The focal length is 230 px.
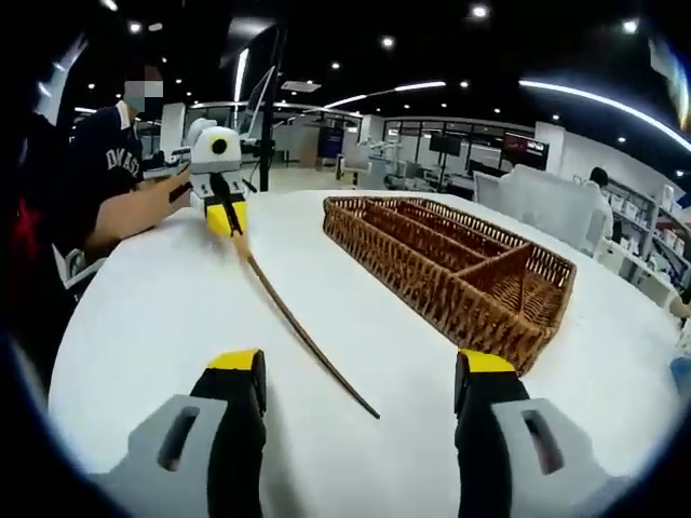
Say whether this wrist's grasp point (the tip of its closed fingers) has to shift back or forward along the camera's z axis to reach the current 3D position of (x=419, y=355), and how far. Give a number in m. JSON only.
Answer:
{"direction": "forward", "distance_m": 0.031}

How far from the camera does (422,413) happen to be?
112 millimetres

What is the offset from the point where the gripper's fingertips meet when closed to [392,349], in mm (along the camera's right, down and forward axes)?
(15, 21, 36)

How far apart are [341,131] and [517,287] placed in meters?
6.042

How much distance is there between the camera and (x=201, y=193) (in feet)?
0.765

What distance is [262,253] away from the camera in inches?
11.00

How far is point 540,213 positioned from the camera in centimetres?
72.6

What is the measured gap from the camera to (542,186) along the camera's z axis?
72.7 cm

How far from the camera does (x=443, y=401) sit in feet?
0.393

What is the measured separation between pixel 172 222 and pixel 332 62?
4761 millimetres

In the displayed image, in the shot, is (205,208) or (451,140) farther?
(451,140)

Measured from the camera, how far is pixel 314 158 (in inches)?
219.99

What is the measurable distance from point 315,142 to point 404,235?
5955 millimetres

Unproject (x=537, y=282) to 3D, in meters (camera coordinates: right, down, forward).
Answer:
(0.275, 0.049, 0.268)

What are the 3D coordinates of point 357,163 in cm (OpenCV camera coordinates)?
(-0.2, -183.6, 456.3)

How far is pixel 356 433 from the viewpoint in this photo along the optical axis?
0.098 m

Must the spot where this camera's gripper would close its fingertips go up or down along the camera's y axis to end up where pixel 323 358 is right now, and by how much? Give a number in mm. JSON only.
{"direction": "down", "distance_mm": 21}

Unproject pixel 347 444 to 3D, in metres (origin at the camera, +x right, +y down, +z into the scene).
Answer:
(-0.006, 0.107, 0.091)

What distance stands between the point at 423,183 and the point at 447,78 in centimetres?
258.3

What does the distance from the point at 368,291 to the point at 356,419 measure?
137 millimetres

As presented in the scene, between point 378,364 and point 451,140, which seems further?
point 451,140

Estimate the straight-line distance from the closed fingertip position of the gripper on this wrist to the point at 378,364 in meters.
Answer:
0.034

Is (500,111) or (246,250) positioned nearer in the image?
(246,250)

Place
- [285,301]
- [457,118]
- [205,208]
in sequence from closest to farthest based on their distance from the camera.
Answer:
[285,301], [205,208], [457,118]

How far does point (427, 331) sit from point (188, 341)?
7.90 inches

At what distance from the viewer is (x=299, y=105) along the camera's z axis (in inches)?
200.45

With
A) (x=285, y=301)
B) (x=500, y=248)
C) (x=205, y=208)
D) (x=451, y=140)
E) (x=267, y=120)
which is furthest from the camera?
(x=451, y=140)
